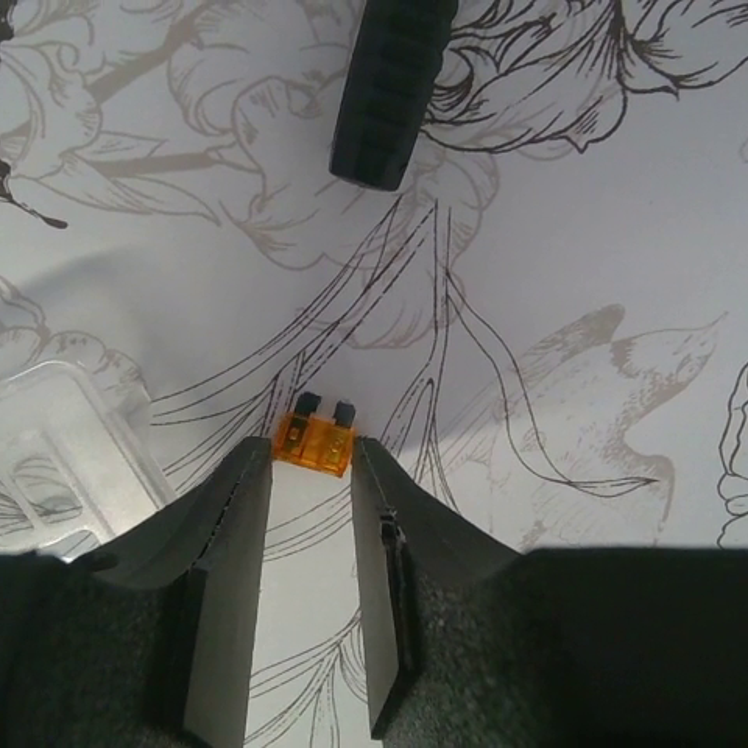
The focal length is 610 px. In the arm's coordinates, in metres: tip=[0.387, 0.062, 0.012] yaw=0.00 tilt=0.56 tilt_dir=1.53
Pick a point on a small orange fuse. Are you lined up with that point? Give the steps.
Small orange fuse: pixel (312, 443)
Where the gripper would land: (296, 451)
Gap right in the image: about 0.004 m
Gap up in the image: about 0.003 m
Image right, in the arm's axes = (cos(yaw), sin(yaw)) = (cos(0.00), sin(0.00)) = (1.000, 0.000)
Image up, in the arm's axes = (-sin(yaw), cos(yaw)) = (0.000, 1.000)
Move = gap right * image right + gap up * image up = 0.004 * (1.000, 0.000) + 0.003 * (0.000, 1.000) = (0.004, 0.003) m
Target = tip + move = (0.387, 0.062) + (0.004, 0.003) = (0.391, 0.065) m
Length of the move = sqrt(0.004^2 + 0.003^2) = 0.005 m
Lined up (within 0.02 m)? 0.005 < 0.02, so yes
